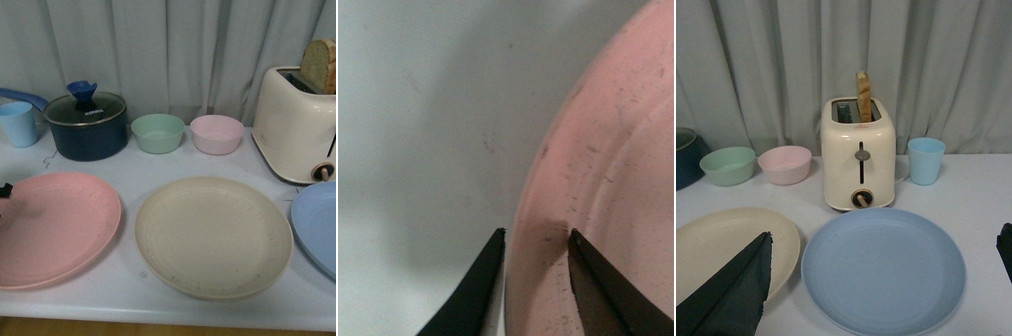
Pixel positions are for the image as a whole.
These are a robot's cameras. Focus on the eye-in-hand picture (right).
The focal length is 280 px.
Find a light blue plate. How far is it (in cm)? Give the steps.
Position in the image: (882, 269)
Endpoints: (801, 272), (966, 272)
Apparent span = 966 - 801 = 165 px
True span ≈ 21.8 cm
Distance = focal length · true span / apparent span = 280 · 21.8 / 165 = 37.0 cm
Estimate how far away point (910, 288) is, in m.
0.373
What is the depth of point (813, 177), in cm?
64.2
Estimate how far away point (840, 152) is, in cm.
45.0
